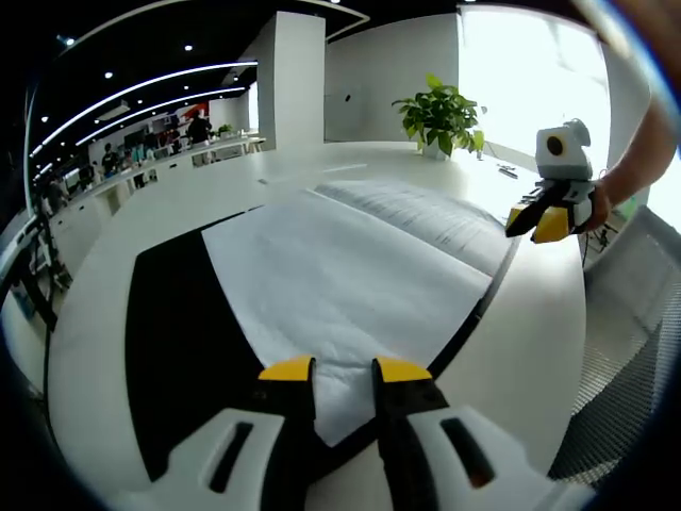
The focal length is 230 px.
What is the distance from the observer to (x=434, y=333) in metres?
0.14

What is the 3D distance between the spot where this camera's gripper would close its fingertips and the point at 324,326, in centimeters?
3.7

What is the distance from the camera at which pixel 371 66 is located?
7.839 ft

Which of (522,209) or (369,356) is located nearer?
(369,356)

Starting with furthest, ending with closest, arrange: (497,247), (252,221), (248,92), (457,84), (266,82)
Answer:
1. (248,92)
2. (266,82)
3. (457,84)
4. (252,221)
5. (497,247)

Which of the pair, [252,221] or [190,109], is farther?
[190,109]

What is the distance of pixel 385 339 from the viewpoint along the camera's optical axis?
13.6cm

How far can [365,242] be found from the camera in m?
0.23

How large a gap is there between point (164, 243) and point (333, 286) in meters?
0.26

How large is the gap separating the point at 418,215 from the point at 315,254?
140mm

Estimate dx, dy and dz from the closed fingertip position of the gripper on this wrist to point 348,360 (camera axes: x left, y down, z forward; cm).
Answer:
(0.1, 0.5, 0.9)

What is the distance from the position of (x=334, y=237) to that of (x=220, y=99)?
7.31 metres

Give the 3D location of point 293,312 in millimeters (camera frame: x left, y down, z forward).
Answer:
(37, 42, 156)

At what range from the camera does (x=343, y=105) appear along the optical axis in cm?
297.7

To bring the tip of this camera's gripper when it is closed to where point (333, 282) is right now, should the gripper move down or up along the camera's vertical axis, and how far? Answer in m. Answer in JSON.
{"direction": "up", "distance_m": 0.036}

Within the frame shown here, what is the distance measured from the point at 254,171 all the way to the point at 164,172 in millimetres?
1839

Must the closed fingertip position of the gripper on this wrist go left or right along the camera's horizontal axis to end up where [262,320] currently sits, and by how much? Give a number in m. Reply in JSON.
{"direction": "left", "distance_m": 0.062}

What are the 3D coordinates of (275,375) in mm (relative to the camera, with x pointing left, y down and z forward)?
(31, 53, 86)

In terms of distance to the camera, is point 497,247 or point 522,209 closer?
point 522,209

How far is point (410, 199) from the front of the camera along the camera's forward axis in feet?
1.05

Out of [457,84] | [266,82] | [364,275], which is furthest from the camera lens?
[266,82]

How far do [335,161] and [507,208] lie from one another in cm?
48.9

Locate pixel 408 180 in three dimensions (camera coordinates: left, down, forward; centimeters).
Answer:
(-14.2, -16.6, 46.6)

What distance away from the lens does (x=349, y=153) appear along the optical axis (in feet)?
2.56

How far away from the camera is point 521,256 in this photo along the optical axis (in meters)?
0.22

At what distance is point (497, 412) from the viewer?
3.35 inches

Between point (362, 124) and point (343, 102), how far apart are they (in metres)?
0.50
